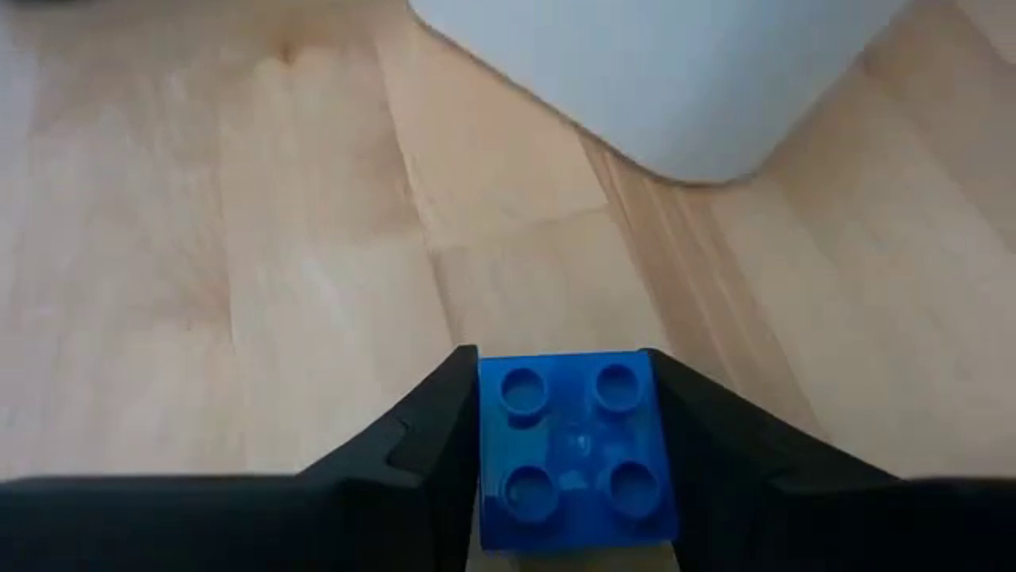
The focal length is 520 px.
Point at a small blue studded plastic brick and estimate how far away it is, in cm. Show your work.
Position in the image: (577, 493)
Endpoints: (482, 456), (664, 447)
Size in pixels = sqrt((664 - 482)^2 + (456 - 447)^2) = 182 px
Physical size: about 3.2 cm
Distance from the camera = focal length * physical size / size in pixels = 520 * 3.2 / 182 = 9.1 cm
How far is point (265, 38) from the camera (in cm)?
16.2
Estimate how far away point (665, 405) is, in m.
0.09
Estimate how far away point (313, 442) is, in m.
0.11
